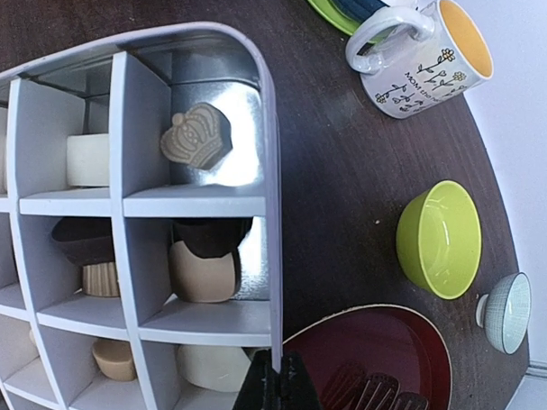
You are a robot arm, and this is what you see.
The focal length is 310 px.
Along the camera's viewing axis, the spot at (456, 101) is 0.39 m out.
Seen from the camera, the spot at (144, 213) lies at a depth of 0.08 m.
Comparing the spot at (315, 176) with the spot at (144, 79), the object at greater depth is the spot at (315, 176).
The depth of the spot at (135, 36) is 0.07 m.
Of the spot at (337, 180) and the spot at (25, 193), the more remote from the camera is the spot at (337, 180).
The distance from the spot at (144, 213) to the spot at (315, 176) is 0.20 m.
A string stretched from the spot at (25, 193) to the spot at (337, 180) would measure 0.24 m.
